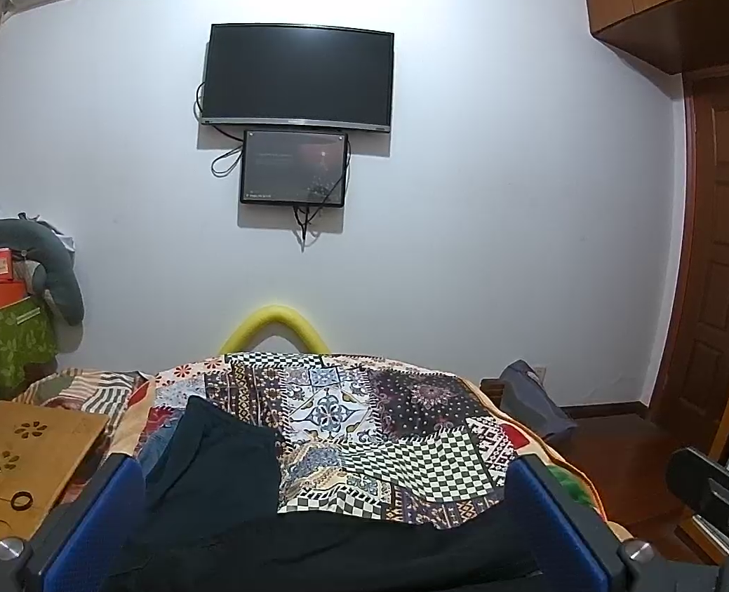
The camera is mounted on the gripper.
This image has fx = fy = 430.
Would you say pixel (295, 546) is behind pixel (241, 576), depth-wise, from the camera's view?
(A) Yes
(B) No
A

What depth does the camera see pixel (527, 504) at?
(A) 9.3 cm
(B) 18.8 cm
A

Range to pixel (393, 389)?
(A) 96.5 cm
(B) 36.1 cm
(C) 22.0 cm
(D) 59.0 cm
A

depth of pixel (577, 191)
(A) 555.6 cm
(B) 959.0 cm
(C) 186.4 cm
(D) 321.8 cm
C

